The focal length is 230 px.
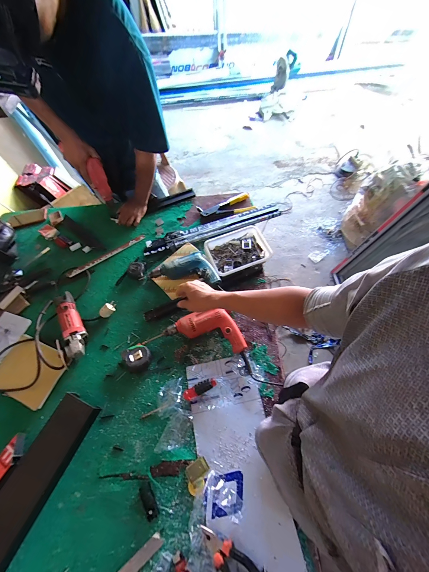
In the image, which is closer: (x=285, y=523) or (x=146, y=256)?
(x=285, y=523)

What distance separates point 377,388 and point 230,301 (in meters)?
0.34

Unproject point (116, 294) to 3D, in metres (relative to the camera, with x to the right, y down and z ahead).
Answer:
(-0.365, 0.032, 0.846)

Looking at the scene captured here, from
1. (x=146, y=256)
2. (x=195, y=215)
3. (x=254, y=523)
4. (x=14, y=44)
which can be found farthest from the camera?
(x=195, y=215)

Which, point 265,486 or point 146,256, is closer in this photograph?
point 265,486

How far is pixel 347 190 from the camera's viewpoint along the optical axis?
216.6 cm

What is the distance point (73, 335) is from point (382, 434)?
2.557 feet

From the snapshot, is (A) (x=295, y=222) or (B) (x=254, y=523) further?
(A) (x=295, y=222)

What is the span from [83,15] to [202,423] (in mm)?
1049

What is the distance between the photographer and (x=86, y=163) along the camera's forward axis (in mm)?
820

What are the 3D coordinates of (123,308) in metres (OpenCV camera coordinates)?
(-0.328, 0.080, 0.818)

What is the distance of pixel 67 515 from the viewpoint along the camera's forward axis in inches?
21.79

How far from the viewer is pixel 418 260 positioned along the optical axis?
0.21 meters

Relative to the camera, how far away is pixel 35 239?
1009 mm

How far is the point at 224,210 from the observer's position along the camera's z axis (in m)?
1.01

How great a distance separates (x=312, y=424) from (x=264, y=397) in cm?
33.6

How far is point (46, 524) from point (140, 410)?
12.11 inches

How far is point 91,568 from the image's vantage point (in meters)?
0.51

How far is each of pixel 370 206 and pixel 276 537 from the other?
1612 mm

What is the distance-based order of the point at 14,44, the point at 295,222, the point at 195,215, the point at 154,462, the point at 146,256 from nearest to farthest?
the point at 14,44 < the point at 154,462 < the point at 146,256 < the point at 195,215 < the point at 295,222

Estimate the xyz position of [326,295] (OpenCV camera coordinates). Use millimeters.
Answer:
(188, 17, 383)

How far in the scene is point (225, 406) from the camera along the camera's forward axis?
0.64m

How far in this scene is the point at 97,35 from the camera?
55.4cm
